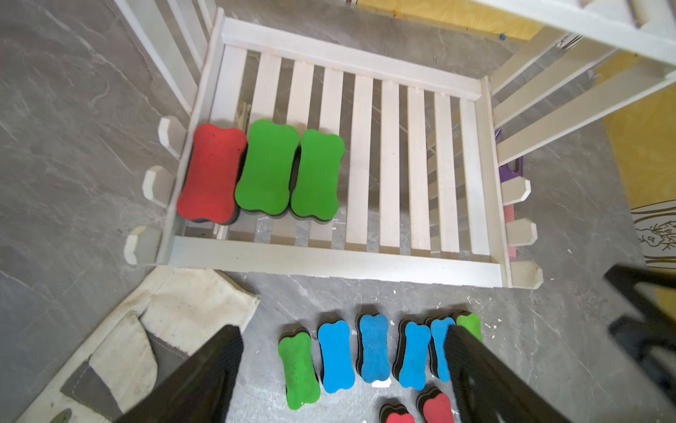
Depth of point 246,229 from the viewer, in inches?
7.3
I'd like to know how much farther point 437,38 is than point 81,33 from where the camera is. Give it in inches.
5.9
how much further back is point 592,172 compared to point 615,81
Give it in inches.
12.4
